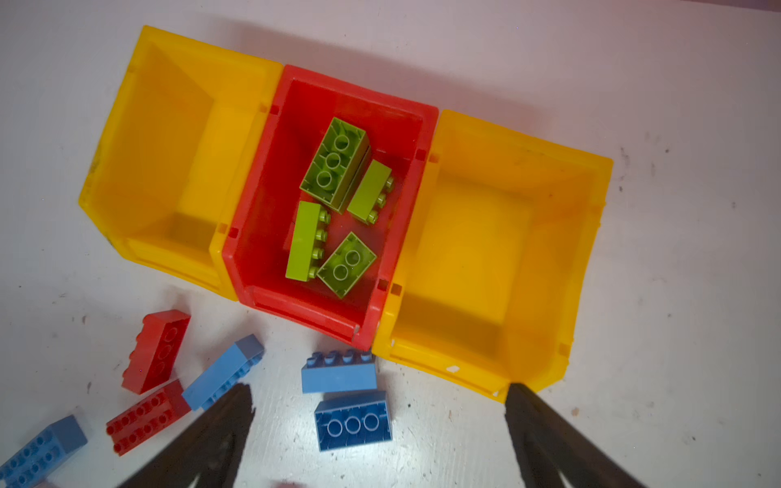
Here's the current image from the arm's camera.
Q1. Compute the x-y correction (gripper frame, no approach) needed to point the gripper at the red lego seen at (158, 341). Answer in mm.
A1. left: 193 mm / down: 98 mm

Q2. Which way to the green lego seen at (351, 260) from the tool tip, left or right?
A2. left

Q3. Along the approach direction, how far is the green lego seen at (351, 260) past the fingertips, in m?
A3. about 0.151 m

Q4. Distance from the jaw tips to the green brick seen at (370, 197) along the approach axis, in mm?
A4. about 165 mm

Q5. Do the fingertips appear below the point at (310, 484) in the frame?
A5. no

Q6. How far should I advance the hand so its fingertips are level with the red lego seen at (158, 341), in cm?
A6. about 12.3 cm

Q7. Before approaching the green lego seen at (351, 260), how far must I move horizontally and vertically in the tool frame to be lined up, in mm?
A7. left: 20 mm / down: 36 mm

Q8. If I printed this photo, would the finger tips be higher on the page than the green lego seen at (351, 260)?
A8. no

